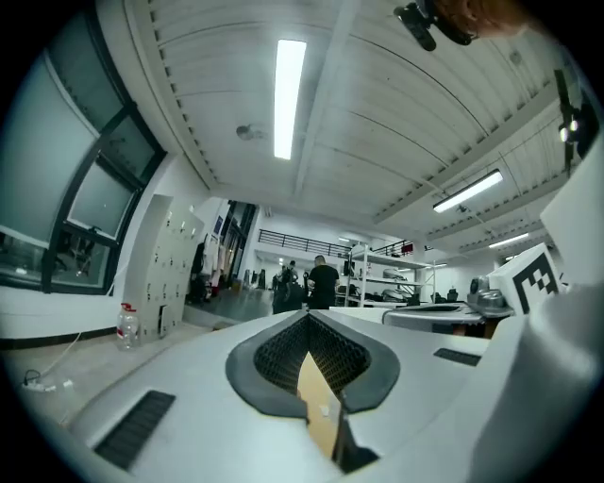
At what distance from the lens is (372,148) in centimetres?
149.2

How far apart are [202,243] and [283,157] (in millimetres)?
2291

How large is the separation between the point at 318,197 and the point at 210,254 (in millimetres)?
2465

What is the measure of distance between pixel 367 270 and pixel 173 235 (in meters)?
2.86

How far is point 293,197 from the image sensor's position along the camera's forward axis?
109.73 inches

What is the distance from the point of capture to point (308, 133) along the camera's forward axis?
1.30 m

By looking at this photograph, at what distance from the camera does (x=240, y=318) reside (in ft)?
7.85

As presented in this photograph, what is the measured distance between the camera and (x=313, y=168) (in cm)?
201.8

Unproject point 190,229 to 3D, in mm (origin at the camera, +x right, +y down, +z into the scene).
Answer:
(-1654, -167, 1741)

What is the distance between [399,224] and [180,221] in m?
4.22

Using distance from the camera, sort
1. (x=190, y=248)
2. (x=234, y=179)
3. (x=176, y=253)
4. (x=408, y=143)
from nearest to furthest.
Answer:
(x=408, y=143)
(x=176, y=253)
(x=190, y=248)
(x=234, y=179)

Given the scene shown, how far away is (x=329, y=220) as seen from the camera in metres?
3.12

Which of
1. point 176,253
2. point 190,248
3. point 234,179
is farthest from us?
point 234,179

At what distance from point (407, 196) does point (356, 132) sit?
148.8cm

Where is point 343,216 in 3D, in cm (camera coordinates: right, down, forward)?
(78.5, -51.6, 290.2)

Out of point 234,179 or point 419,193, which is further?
point 234,179

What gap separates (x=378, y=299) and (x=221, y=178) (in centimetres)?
377.3

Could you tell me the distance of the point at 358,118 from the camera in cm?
117.4

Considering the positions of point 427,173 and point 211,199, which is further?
point 211,199

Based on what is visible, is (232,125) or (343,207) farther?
(343,207)

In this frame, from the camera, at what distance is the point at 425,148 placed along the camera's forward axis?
123.7 centimetres

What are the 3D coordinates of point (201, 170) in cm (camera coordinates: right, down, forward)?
(-182.0, -125.1, 204.9)

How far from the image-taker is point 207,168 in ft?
7.14
